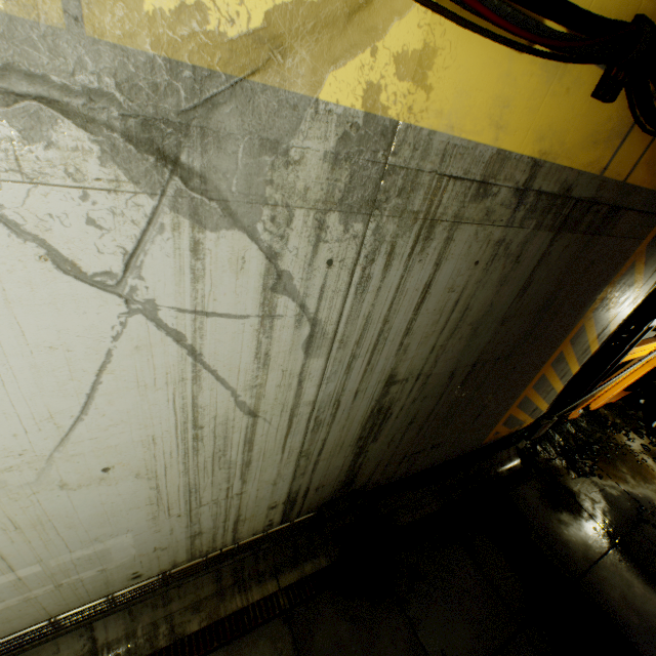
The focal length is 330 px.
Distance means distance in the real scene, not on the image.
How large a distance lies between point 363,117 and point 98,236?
132 centimetres

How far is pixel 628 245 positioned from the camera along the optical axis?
3723 millimetres

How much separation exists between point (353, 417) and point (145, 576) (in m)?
2.71

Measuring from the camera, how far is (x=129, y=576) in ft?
10.6

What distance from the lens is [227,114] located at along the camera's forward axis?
1.33 m

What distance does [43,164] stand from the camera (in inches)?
46.6

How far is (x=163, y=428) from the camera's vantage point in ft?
7.34

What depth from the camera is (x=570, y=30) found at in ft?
5.72

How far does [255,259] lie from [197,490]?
7.28 feet

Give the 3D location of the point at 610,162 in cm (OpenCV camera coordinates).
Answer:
(228, -134, 265)

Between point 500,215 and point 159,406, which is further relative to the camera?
point 500,215

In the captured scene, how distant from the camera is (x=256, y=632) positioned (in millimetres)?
3990

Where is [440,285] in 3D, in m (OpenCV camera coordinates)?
(0.90, -0.34, 2.63)

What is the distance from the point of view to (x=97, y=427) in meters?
1.99

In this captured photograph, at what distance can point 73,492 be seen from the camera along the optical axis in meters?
2.22

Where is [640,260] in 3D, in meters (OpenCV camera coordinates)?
(3.93, -0.85, 4.13)

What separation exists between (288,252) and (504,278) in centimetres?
216

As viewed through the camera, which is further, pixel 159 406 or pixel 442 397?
pixel 442 397

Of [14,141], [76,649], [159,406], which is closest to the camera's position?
[14,141]

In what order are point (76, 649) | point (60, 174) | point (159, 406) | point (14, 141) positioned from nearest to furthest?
point (14, 141) → point (60, 174) → point (159, 406) → point (76, 649)

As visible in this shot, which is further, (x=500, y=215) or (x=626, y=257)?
(x=626, y=257)

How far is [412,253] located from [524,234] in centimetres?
116

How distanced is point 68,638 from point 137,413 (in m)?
3.35
